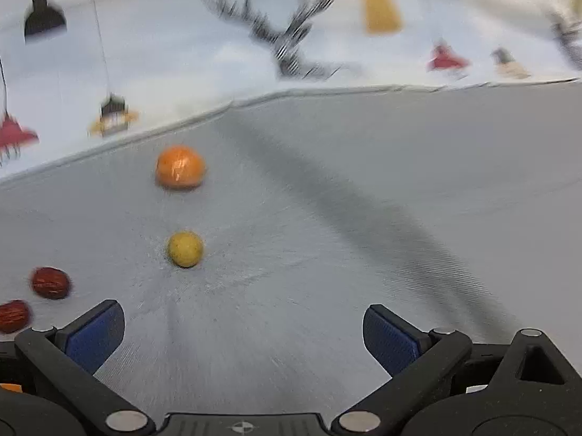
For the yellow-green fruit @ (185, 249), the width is 3 cm.
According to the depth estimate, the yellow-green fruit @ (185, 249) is 28 cm from the camera.
